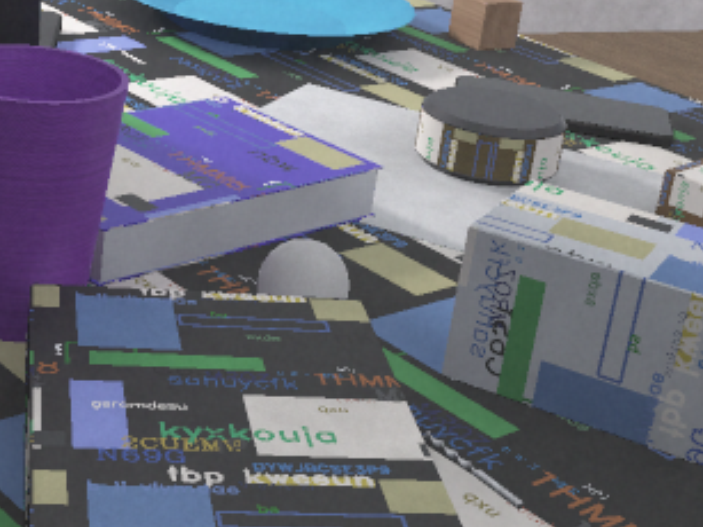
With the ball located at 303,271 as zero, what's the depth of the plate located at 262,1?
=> 21.4 inches
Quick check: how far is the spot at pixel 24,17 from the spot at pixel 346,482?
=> 16.4 inches
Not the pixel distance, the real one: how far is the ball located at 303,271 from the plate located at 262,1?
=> 23.0 inches
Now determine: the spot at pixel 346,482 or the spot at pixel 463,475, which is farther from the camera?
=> the spot at pixel 463,475
